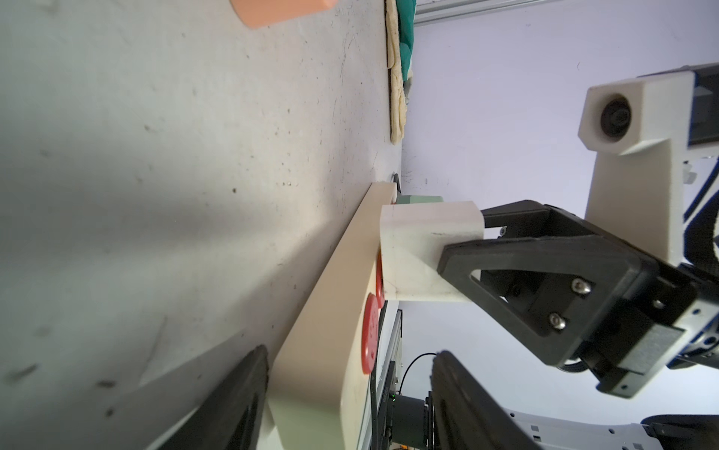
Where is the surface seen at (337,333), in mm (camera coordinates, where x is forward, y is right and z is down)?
(110, -7, 45)

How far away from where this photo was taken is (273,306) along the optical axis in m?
0.11

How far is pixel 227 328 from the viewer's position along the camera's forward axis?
8.6cm

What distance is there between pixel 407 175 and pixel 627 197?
1.940 ft

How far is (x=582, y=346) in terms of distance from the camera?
5.41 inches

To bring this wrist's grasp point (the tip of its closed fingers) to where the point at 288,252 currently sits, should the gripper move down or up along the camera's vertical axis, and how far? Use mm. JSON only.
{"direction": "up", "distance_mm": 37}

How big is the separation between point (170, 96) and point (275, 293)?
78mm

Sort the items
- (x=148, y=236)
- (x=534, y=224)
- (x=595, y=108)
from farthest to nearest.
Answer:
(x=534, y=224) → (x=595, y=108) → (x=148, y=236)

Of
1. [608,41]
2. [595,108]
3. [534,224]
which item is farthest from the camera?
[608,41]

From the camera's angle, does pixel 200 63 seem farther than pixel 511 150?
No

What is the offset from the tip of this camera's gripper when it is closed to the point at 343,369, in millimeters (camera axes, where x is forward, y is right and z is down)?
(0, -4, 2)

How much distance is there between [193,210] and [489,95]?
76.6 centimetres

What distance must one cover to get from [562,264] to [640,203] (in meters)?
0.06

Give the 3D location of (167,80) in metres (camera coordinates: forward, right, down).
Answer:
(0.063, -0.046, -0.033)

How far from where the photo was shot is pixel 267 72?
0.330 ft

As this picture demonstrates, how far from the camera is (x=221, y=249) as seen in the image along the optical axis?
8.2cm

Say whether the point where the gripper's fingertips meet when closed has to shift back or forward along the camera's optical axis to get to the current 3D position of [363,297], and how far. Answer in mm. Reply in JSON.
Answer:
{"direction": "forward", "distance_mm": 33}

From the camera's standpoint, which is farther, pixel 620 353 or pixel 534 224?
pixel 534 224

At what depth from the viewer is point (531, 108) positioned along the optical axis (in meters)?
0.63

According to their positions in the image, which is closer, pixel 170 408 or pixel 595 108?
pixel 170 408

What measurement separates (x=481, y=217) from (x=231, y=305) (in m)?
0.13

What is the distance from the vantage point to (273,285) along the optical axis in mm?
111

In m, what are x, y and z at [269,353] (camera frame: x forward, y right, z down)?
(0.110, -0.036, 0.053)

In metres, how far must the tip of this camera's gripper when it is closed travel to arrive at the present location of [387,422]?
0.39

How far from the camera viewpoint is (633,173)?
13.1 cm

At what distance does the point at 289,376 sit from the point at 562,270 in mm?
129

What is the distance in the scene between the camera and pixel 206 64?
0.241 ft
